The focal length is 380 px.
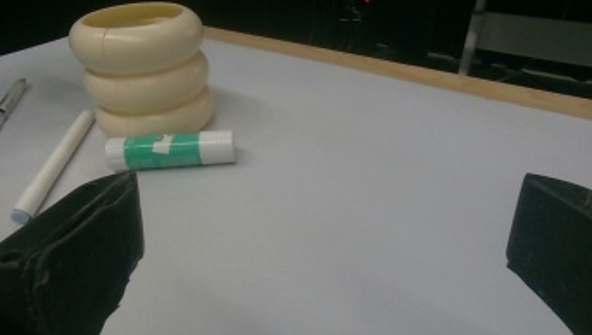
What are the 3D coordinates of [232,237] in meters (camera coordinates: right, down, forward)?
(-0.040, 0.043, 0.233)

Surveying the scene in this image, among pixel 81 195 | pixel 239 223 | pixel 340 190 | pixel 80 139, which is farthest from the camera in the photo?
pixel 80 139

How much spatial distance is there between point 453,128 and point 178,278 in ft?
0.841

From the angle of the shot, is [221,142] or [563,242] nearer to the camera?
[563,242]

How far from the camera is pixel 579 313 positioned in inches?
2.85

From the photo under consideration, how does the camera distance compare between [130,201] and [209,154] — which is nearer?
[130,201]

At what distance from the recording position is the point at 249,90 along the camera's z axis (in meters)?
0.404

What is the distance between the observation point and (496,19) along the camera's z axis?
1.513 meters

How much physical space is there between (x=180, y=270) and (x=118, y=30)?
174 mm

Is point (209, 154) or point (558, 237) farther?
point (209, 154)

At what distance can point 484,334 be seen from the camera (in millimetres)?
181

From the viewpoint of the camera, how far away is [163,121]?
298mm

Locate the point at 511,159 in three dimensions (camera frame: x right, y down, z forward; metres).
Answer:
(0.167, -0.006, 0.294)

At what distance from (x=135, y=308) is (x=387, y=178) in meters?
0.184

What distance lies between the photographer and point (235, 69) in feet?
1.486

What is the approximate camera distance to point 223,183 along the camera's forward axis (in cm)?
27.6

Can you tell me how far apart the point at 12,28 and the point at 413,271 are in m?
0.739

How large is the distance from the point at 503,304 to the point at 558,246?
140 millimetres

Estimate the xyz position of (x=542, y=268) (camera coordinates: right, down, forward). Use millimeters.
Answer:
(52, 21, 80)

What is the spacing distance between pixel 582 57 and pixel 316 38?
1.020 meters

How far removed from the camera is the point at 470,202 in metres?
0.255

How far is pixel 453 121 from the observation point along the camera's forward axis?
343mm

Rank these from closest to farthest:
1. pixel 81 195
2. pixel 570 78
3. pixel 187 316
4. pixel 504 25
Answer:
pixel 81 195
pixel 187 316
pixel 504 25
pixel 570 78
